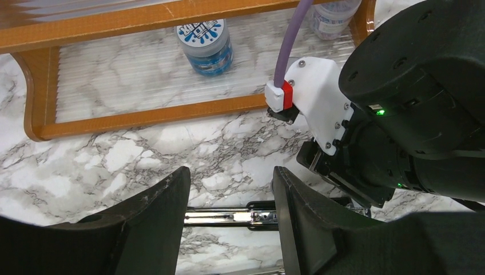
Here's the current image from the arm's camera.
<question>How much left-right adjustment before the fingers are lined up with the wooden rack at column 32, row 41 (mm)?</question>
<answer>Left by 184 millimetres</answer>
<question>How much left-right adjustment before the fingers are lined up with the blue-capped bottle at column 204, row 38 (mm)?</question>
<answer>Left by 40 millimetres</answer>
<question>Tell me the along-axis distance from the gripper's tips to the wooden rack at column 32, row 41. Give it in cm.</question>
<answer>13.2 centimetres</answer>
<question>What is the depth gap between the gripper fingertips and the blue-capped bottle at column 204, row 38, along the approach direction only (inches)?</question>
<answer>8.0 inches</answer>
